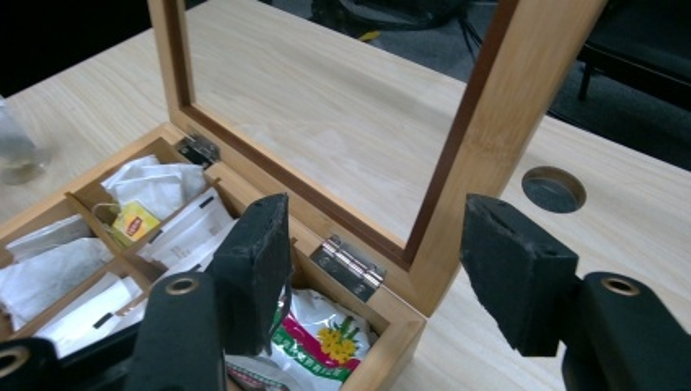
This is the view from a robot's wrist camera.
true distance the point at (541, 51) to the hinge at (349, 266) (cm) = 12.8
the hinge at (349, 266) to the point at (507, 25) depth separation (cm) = 8.7
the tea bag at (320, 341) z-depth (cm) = 17.7
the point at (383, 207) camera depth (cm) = 29.5
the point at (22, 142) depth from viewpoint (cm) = 32.8
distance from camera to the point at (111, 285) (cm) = 19.8
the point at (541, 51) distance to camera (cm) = 9.5
